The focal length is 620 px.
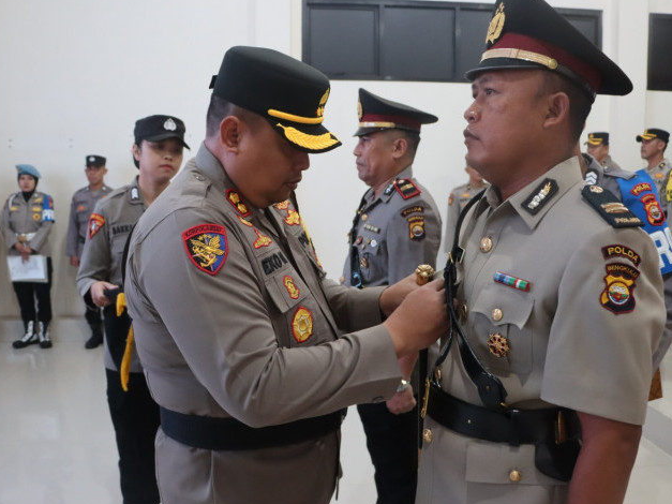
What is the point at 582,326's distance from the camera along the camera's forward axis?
3.32 feet

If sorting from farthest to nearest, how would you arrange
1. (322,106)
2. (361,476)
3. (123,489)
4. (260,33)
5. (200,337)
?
(260,33) → (361,476) → (123,489) → (322,106) → (200,337)

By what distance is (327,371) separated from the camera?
44.1 inches

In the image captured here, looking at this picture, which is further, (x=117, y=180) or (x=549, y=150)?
(x=117, y=180)

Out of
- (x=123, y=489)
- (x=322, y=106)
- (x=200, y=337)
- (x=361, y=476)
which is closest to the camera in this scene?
(x=200, y=337)

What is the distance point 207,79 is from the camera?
6412 millimetres

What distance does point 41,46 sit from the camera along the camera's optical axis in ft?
20.3

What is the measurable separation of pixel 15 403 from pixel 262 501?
11.9 feet

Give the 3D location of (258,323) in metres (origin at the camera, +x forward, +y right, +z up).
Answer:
(1.11, -0.14, -0.13)

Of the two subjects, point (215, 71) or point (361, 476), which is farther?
point (215, 71)

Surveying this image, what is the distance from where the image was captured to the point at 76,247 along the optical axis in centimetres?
620

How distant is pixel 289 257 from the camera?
4.57 feet

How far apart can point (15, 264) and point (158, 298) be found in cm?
544

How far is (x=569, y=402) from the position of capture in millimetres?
1014

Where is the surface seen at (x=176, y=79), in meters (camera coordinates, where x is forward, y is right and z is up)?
(6.37, -1.66, 1.78)

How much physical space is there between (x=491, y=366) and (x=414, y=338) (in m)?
0.15

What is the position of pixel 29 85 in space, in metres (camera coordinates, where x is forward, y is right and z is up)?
(6.25, -3.13, 1.70)

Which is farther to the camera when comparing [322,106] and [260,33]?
[260,33]

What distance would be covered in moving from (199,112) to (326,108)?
1.33 meters

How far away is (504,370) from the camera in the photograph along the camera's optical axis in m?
1.15

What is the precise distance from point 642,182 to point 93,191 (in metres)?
5.25

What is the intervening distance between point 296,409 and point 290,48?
570 centimetres

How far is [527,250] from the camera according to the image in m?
1.13
